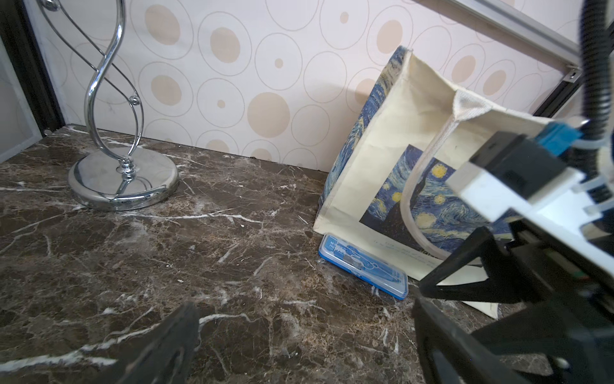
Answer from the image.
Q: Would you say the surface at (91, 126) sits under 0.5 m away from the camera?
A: Yep.
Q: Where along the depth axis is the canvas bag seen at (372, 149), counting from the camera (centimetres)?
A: 31.1 cm.
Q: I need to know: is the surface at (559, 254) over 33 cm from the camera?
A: Nope.
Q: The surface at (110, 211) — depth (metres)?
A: 0.316 m.
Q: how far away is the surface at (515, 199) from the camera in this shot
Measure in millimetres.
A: 121 mm.
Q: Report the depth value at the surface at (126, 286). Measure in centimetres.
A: 25.1 cm.
